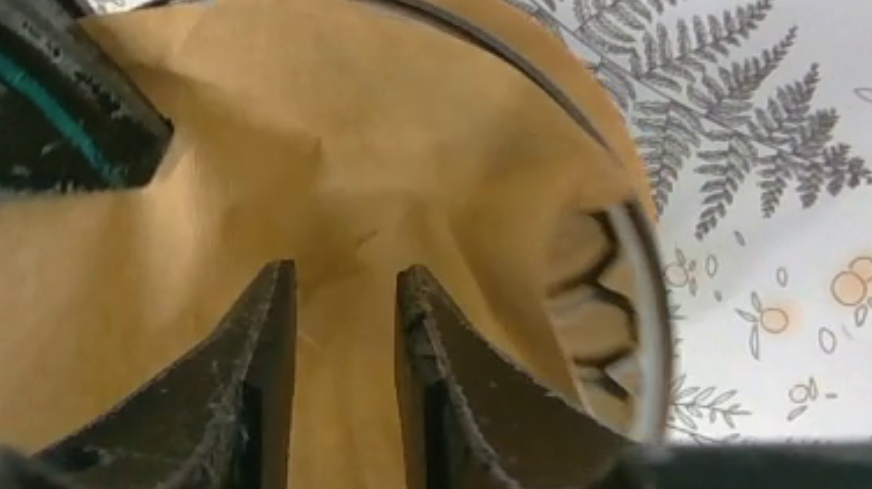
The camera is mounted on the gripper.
From the end effector fingertips to the brown paper coffee filter at 355,144 it is 2.4 cm.
